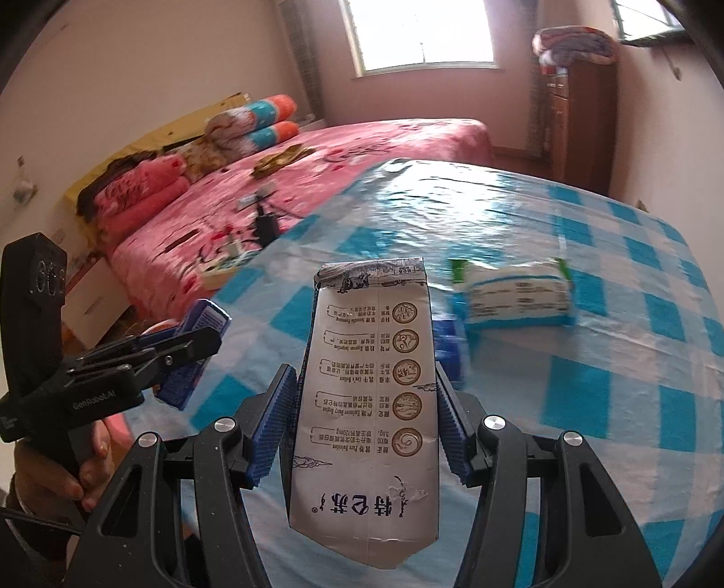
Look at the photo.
> So how far is the point at (557,201) from the point at (180,358)?
A) 5.3 inches
B) 9.8 inches
C) 17.9 inches
D) 32.9 inches
C) 17.9 inches
> So how far is the point at (464,504) from the point at (505,190)?
A) 33.7 inches
B) 7.0 inches
C) 74.0 inches
D) 15.3 inches
D) 15.3 inches
> So how far is the point at (561,180) from the point at (150,168)?
A) 48.2 inches
B) 95.3 inches
B) 95.3 inches
